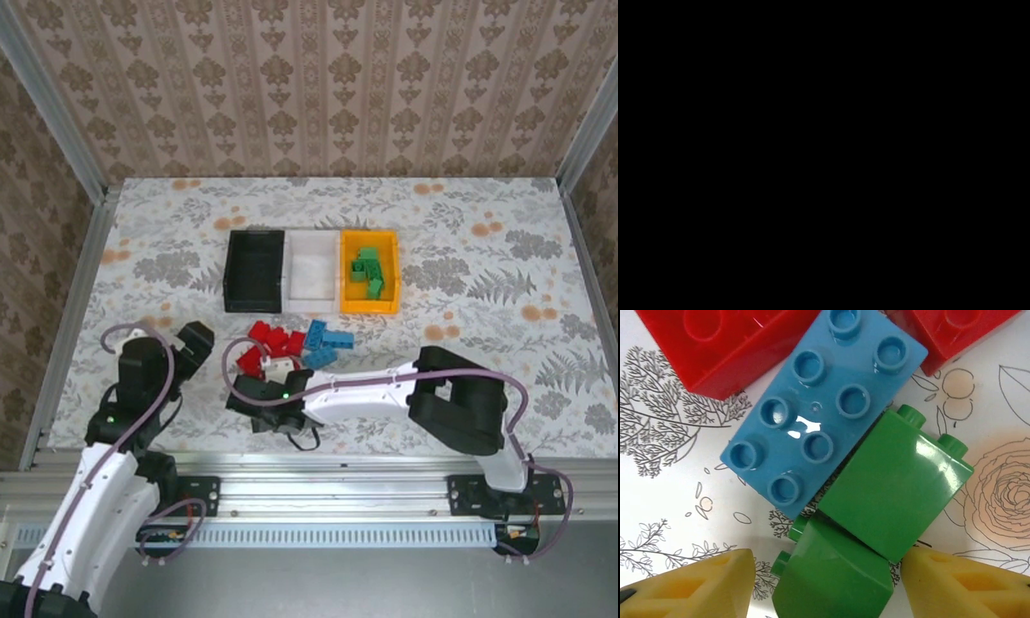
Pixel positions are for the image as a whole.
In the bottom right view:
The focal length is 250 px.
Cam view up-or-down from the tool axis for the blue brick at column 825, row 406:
Up.
